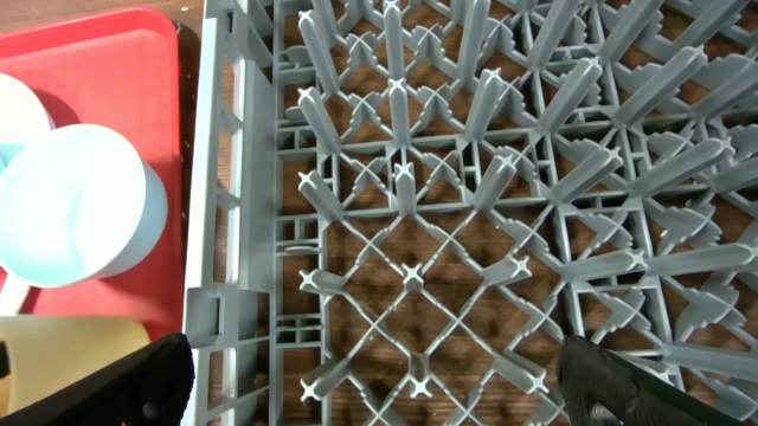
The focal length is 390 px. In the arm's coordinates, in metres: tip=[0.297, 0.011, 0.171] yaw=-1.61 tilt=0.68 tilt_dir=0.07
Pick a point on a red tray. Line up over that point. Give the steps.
Red tray: pixel (96, 63)
Going straight down, the gripper lands at: (396, 325)
Offset right in the picture ≈ -0.277 m
Offset up in the picture ≈ 0.228 m
Picture right, in the arm's axes = (cos(yaw), sin(yaw)) = (cos(-1.61), sin(-1.61)) = (-0.039, -0.999)
Picture up, in the arm's axes = (-sin(yaw), cos(yaw)) = (0.999, -0.039)
Move = offset right × picture right + offset up × picture up = -0.277 × (-0.039, -0.999) + 0.228 × (0.999, -0.039) = (0.239, 0.268) m
Goal = tip + move = (0.297, 0.011) + (0.239, 0.268) = (0.536, 0.279) m
Length of the move = √(0.239² + 0.268²) = 0.359 m
Lined up already (within 0.02 m)? 0.359 ≥ 0.02, so no
